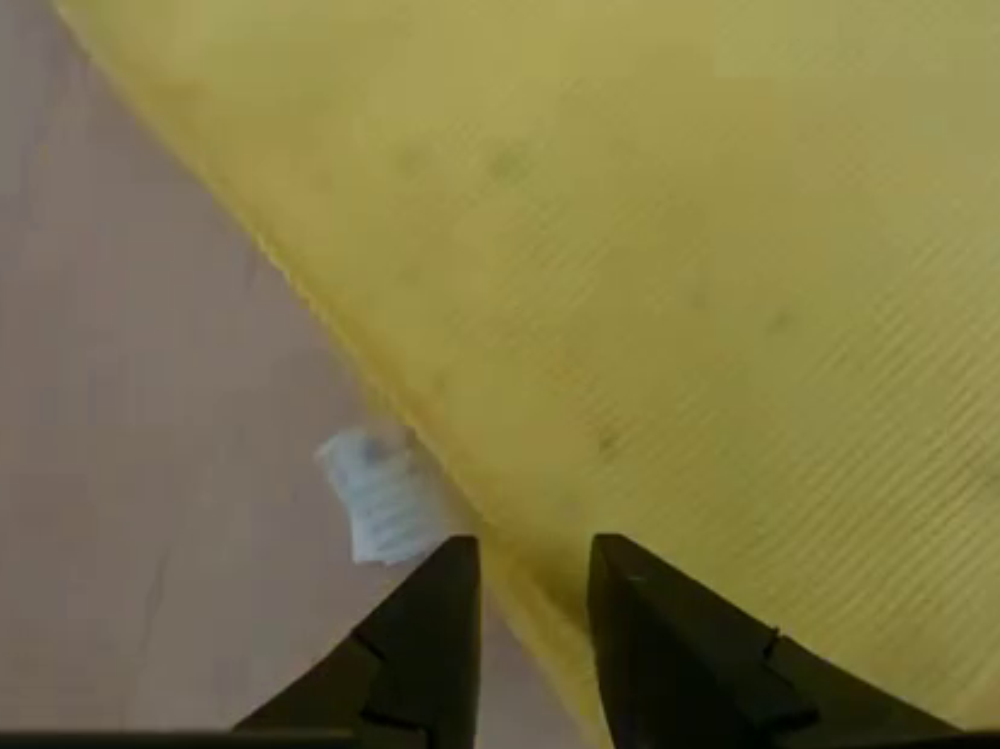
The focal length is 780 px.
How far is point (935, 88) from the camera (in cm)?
11.6
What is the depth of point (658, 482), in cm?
12.3
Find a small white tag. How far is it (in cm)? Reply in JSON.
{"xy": [375, 496], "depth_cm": 13.1}
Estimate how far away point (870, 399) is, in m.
0.12
